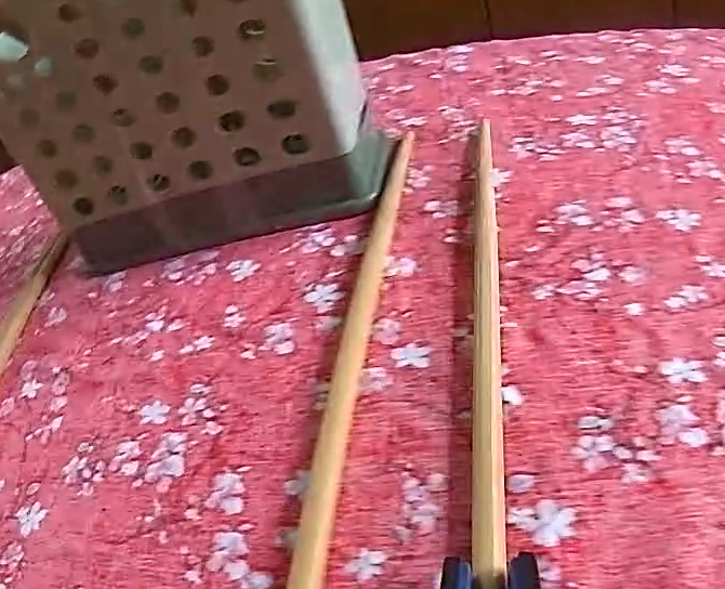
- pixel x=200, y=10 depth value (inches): 7.4
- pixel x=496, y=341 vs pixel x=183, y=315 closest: pixel x=496, y=341
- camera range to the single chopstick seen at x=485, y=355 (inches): 6.5
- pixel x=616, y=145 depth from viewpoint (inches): 9.0
